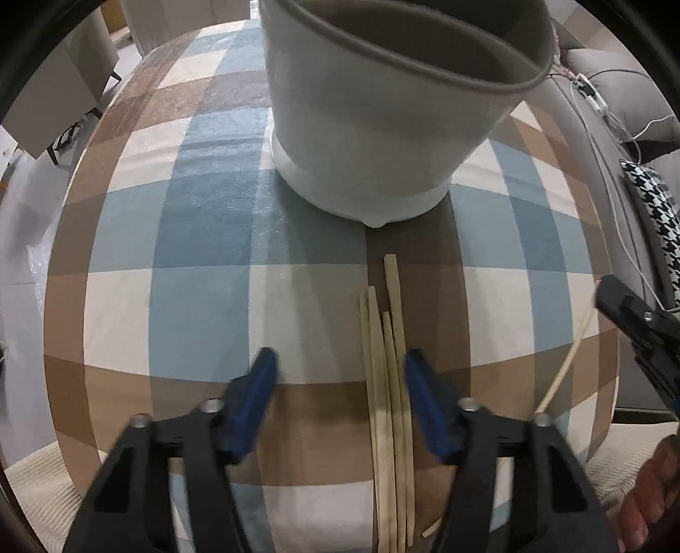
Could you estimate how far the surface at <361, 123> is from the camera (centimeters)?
approximately 7.2 centimeters
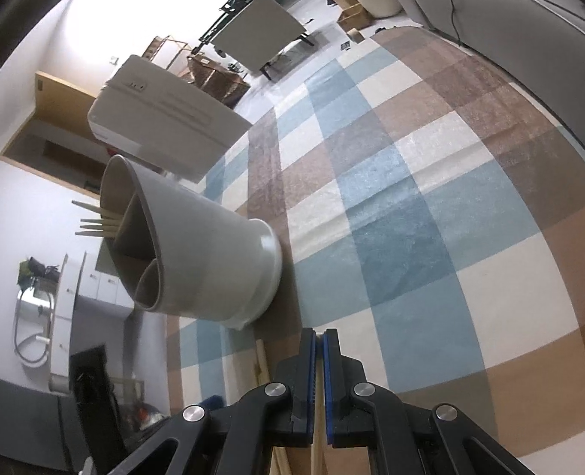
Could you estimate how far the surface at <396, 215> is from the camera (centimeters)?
approximately 18.4 centimeters
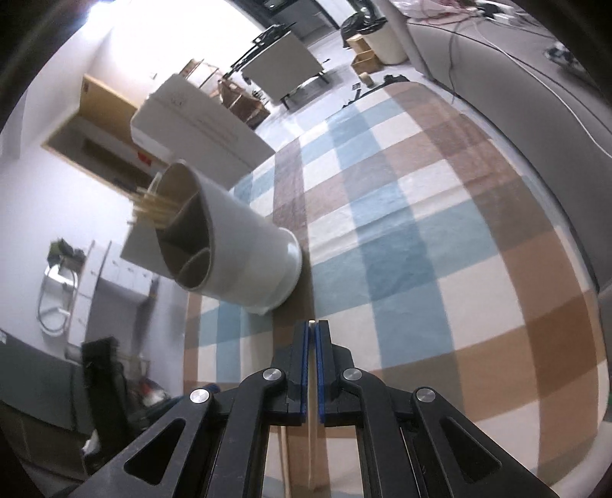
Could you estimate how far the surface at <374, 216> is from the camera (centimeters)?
approximately 24.6 centimeters
